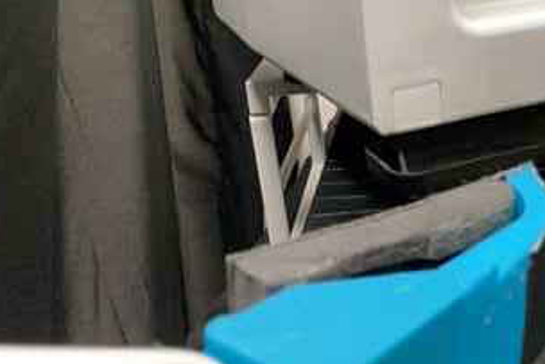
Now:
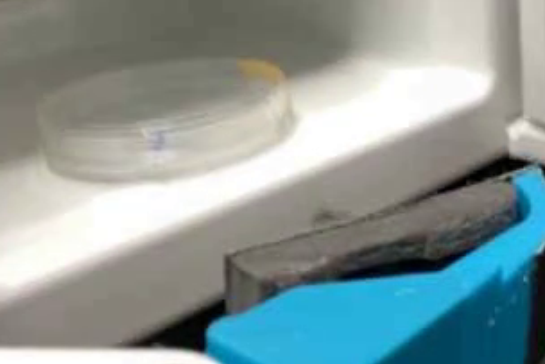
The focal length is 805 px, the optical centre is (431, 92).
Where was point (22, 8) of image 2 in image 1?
out of view
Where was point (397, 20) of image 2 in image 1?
out of view
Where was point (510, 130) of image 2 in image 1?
out of view
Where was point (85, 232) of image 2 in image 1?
out of view
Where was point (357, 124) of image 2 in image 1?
out of view
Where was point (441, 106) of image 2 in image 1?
out of view
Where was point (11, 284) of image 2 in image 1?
out of view
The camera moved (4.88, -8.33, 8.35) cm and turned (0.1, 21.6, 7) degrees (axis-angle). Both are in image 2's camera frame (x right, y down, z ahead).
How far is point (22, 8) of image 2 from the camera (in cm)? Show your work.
Match in image 1: out of view, so can't triangulate
Depth ≈ 47.0 cm
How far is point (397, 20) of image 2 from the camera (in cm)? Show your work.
Match in image 1: out of view, so can't triangulate
Depth ≈ 38.7 cm
